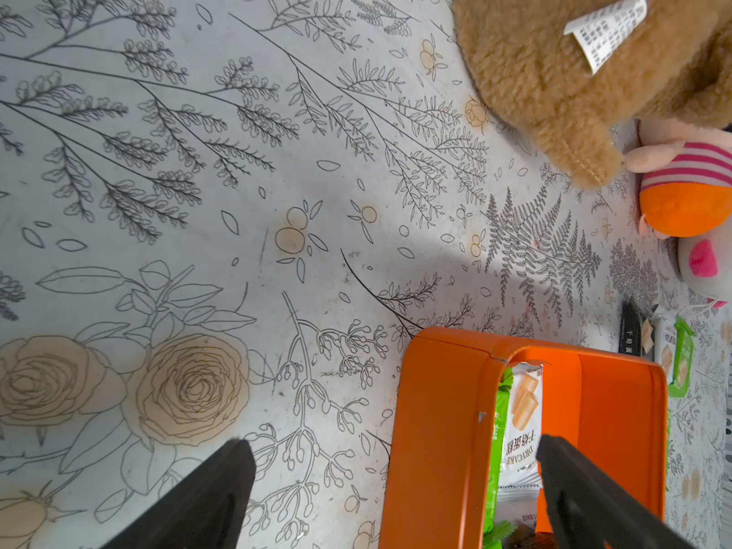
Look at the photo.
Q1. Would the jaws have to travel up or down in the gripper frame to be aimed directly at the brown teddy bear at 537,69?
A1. Up.

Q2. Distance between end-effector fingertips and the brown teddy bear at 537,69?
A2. 18.0 cm.

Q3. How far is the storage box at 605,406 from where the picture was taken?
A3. 24.2 cm.

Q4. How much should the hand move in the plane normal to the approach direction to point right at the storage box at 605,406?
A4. 16.9 cm right, then 10.7 cm down.

